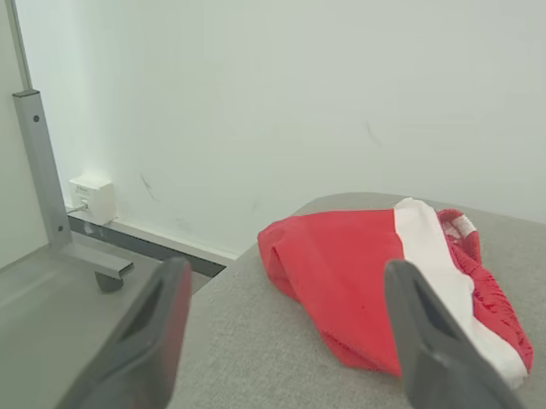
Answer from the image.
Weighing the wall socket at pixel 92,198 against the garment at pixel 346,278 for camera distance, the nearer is the garment.
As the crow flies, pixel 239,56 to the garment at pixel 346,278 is 0.566 m.
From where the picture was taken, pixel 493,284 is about 0.322 m away.
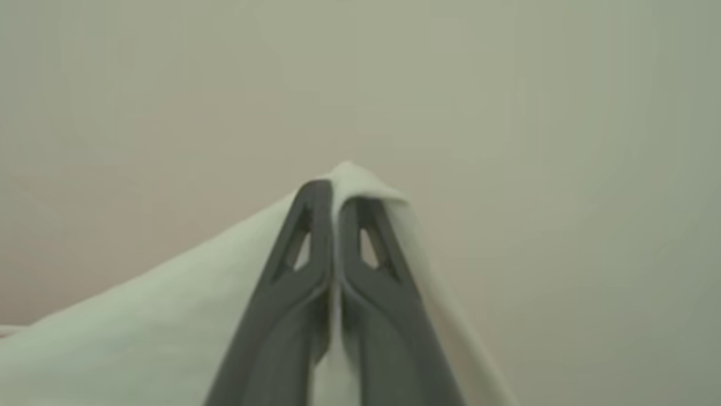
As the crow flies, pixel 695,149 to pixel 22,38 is 0.312 m.
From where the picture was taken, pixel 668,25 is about 0.245 m away.
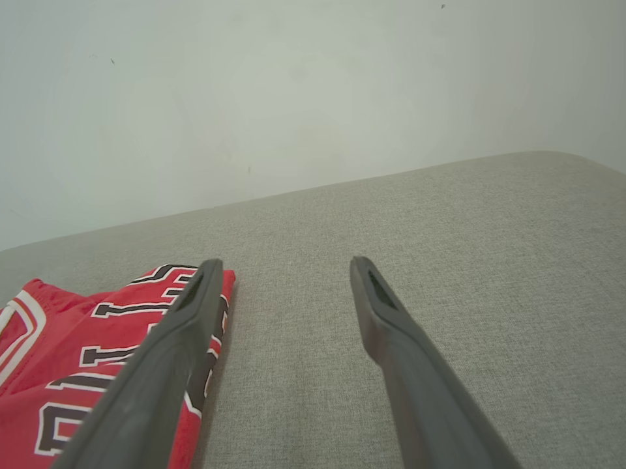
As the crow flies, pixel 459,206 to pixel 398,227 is 0.071 m.
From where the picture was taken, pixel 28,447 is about 0.145 m away.
